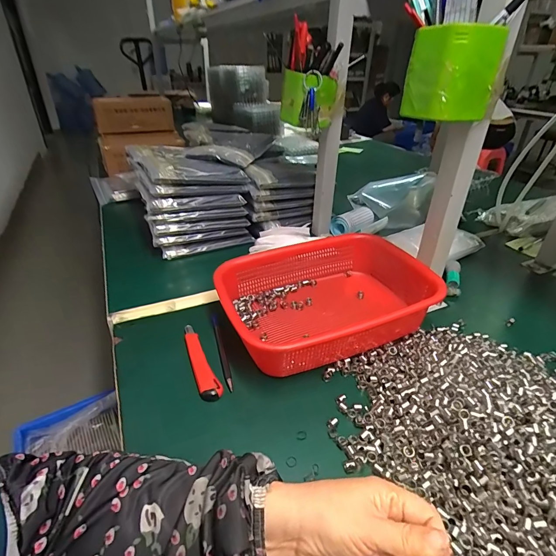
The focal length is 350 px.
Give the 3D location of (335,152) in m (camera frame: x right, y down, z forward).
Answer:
(0.115, -0.253, 0.703)

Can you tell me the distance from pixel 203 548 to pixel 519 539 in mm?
241

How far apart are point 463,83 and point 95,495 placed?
47.4 cm

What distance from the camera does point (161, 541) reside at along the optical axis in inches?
9.43

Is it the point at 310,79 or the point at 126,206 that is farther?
the point at 126,206

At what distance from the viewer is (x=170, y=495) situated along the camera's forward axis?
0.254 metres

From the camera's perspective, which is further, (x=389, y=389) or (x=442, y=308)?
(x=442, y=308)

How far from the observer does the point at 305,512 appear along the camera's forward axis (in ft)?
0.773

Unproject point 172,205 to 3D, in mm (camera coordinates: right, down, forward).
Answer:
(-201, -139, 669)

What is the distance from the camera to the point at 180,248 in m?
0.703

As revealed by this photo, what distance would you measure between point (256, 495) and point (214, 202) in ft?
1.837

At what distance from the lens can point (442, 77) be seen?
0.346 m

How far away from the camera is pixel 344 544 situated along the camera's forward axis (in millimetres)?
223

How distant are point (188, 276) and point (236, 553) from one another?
0.565m

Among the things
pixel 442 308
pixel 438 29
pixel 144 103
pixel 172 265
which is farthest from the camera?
pixel 144 103

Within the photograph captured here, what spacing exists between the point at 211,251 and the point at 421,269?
413mm

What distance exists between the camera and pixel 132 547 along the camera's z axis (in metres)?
0.238

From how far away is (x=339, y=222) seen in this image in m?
0.792

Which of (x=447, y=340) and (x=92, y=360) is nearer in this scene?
(x=447, y=340)

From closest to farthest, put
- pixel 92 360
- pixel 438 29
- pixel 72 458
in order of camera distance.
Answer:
1. pixel 72 458
2. pixel 438 29
3. pixel 92 360

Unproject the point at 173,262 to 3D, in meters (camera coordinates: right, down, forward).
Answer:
(-0.211, -0.031, 0.704)

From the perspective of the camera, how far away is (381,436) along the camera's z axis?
354 mm

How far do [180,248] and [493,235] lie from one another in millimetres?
709
